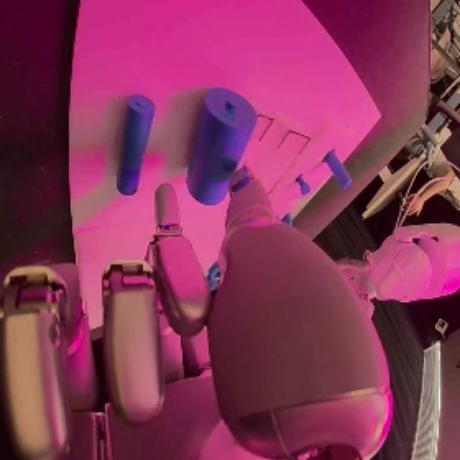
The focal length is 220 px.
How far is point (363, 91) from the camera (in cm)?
19.9
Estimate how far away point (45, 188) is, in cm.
11.0
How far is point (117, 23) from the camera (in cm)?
7.0
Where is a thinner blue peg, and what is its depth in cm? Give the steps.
Position in the image: (132, 143)
Edge pixels: (129, 195), (141, 95)
Size in pixels = √((141 − 129)² + (195 − 95)²) = 101 px
True size ≈ 5.0 cm
Distance from the camera = focal length × true size / size in pixels = 220 × 5.0 / 101 = 10.9 cm
